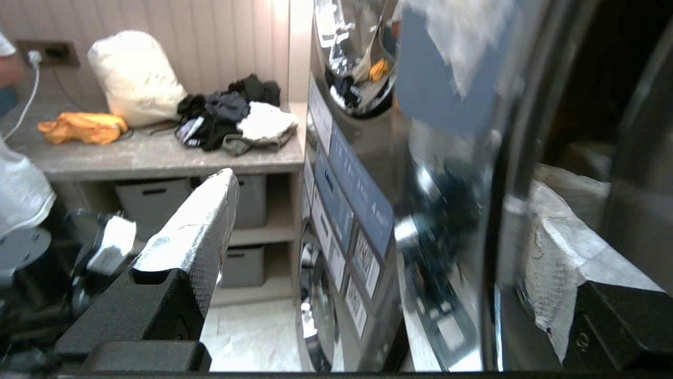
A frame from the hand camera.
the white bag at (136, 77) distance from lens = 1174 millimetres
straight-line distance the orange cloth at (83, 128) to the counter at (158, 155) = 258 millimetres
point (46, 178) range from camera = 1004 millimetres
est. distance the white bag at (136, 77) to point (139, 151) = 263 millimetres
